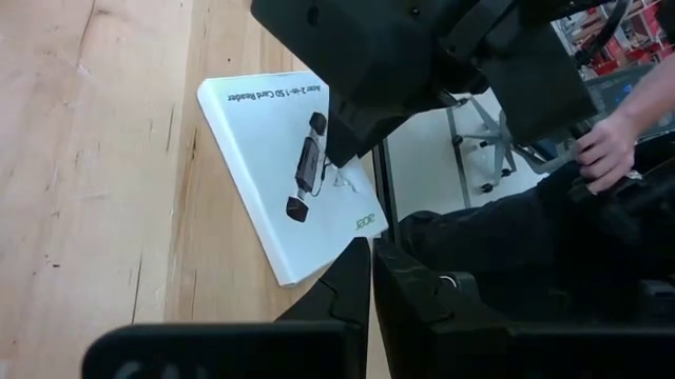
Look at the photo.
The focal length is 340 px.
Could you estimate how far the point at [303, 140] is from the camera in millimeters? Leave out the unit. 213
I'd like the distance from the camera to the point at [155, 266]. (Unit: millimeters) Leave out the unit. 148
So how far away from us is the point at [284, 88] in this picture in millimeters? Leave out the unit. 214
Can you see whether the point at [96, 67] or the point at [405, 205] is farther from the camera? point at [405, 205]
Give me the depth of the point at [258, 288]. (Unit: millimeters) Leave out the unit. 175
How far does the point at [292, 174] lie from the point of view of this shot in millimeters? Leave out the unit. 201
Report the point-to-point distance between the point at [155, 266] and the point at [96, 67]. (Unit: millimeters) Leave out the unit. 95
